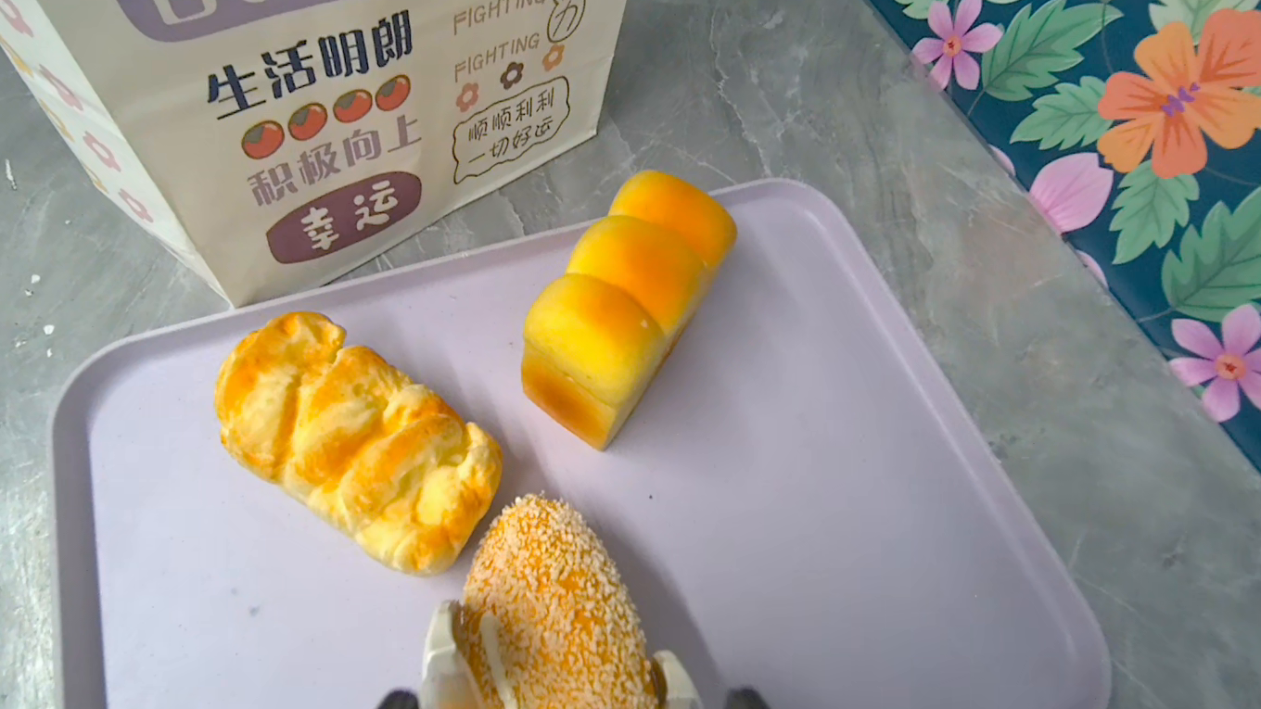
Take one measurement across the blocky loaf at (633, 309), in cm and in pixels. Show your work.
Physical size ≈ 4.9 cm
Endpoints: (567, 267), (678, 338)
Size in the image = √((678 − 567)² + (338 − 267)²) = 132 px
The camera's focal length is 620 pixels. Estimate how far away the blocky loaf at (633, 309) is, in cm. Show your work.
Distance from the camera = focal length × physical size / size in the image = 620 × 4.9 / 132 = 23.0 cm
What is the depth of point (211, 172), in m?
0.214
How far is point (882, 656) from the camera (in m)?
0.260
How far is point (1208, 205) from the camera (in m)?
0.335
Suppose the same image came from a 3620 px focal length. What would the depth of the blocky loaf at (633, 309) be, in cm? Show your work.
Distance from the camera = focal length × physical size / size in the image = 3620 × 4.9 / 132 = 134.4 cm
